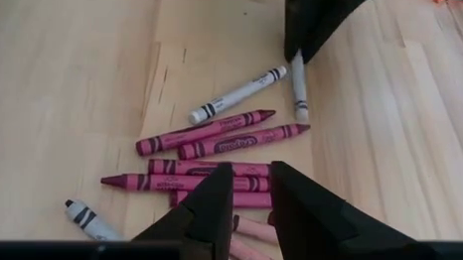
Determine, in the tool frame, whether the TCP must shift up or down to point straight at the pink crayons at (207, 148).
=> Down
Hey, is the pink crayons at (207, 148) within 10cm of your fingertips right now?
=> Yes
